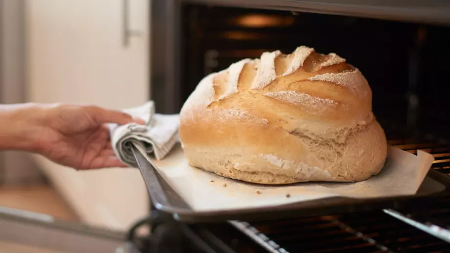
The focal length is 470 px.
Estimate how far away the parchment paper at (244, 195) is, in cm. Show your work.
Edge pixels: (151, 165), (432, 165)
Real size ≈ 34.5 cm
Size in the image = 432 − 151 = 281 px
Distance from the camera = focal length × real size ÷ size in the image = 470 × 34.5 ÷ 281 = 57.7 cm
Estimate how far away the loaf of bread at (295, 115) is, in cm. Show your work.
Edge pixels: (180, 138), (384, 130)
Real size ≈ 26.0 cm
Size in the image = √((384 − 180)² + (138 − 130)²) = 204 px
Distance from the camera = focal length × real size ÷ size in the image = 470 × 26.0 ÷ 204 = 59.9 cm
